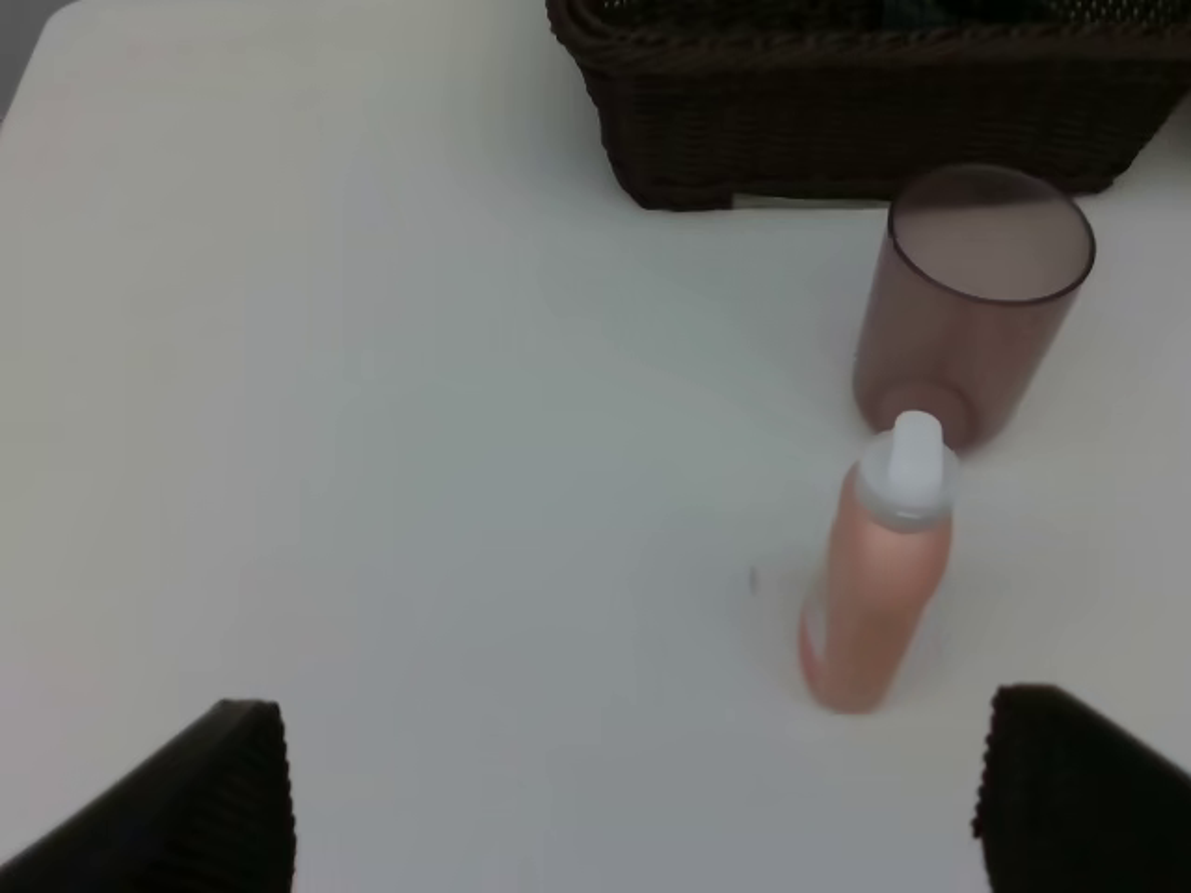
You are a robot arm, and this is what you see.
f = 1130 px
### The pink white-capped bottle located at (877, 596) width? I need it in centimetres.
3.4

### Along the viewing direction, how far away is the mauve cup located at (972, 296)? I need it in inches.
14.7

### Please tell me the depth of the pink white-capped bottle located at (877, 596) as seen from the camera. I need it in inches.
13.1

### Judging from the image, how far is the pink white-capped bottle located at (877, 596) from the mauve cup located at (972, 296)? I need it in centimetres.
11.0

